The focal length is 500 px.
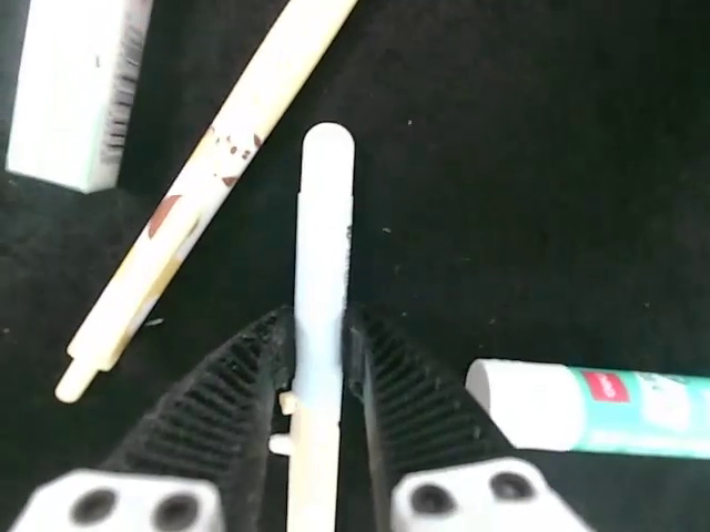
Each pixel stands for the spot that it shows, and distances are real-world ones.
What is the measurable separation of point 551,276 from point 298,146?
0.275 ft

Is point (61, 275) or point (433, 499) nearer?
point (433, 499)

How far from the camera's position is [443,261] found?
148 millimetres

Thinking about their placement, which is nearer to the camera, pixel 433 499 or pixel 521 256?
pixel 433 499

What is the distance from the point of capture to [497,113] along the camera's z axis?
139 millimetres

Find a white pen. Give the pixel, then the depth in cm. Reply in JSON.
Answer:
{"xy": [324, 211], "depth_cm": 13.4}

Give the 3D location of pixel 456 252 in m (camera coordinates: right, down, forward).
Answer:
(0.027, -0.004, 0.148)

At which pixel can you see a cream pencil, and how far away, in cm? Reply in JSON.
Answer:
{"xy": [211, 188], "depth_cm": 12.8}

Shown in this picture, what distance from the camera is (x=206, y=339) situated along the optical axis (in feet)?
0.49

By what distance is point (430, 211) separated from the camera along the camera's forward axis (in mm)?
145

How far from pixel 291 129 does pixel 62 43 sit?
0.06 m

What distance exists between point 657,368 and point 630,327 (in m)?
0.02

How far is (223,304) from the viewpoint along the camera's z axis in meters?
0.15

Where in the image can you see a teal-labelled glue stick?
[599,412]

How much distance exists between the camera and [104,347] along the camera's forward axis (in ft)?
0.44

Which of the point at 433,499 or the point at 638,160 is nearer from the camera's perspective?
the point at 433,499

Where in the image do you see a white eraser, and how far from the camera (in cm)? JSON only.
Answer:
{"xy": [75, 89], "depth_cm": 11.7}

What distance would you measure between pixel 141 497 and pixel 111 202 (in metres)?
0.09

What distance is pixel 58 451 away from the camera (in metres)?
0.15

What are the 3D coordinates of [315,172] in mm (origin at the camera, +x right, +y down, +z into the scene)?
(-13, -25, 131)

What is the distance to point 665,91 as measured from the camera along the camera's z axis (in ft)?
0.46
